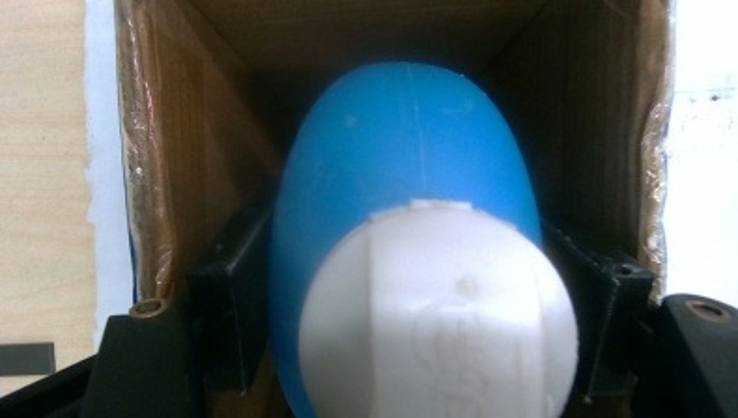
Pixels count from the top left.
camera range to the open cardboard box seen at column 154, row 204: 74 millimeters
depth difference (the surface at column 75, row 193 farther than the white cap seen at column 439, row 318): 173 millimeters
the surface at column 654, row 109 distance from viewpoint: 73 millimeters
